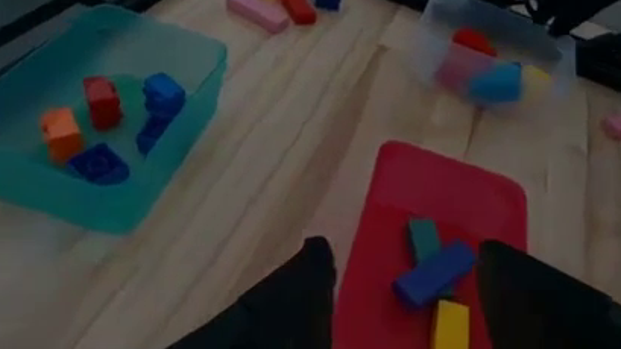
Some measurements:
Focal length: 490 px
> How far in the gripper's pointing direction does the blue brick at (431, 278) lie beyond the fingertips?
Around 9.0 inches forward.
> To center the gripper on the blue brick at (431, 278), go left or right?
I'd say right.
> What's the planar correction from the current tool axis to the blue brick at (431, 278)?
Go 1.5 inches right and 5.6 inches down.
